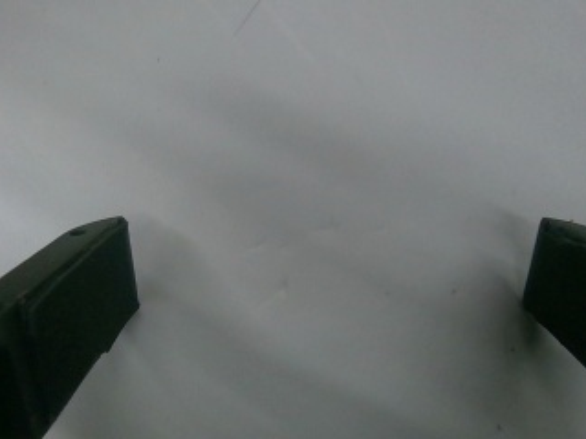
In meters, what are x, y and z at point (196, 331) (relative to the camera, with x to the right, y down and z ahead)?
(-0.023, 0.027, 0.097)

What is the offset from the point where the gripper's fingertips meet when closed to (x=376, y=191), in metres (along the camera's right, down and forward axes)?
(0.013, -0.014, -0.004)

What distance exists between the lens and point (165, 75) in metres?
0.12

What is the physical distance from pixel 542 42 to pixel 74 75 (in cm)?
14.7

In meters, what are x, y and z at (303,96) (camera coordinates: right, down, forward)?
(0.003, -0.037, 0.119)

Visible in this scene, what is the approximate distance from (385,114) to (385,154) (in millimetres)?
13

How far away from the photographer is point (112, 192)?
4.28 inches

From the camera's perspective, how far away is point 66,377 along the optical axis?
6.5 centimetres

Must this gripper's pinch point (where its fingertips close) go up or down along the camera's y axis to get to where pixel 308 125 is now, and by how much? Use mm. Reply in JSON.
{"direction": "up", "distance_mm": 34}

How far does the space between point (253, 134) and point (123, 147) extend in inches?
1.46

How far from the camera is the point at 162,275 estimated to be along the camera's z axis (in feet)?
0.33

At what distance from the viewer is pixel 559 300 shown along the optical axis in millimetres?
77

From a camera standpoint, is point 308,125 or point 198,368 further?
point 308,125

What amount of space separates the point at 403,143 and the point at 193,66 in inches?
2.67

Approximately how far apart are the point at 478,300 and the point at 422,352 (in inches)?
0.77

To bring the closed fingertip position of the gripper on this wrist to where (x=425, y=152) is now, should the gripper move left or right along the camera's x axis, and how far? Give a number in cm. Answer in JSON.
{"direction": "right", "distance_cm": 2.8}

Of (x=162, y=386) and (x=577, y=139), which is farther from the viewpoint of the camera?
(x=577, y=139)

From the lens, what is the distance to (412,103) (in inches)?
4.63

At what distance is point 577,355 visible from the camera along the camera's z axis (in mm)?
74

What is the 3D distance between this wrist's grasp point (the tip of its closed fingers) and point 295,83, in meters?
0.05

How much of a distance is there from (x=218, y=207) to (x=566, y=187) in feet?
0.31

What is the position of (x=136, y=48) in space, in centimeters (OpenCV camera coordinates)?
(-4.9, -5.4, 12.5)

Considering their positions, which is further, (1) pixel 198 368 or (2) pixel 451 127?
(2) pixel 451 127

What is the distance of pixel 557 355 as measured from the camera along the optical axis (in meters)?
0.10

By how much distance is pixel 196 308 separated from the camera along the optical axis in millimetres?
98
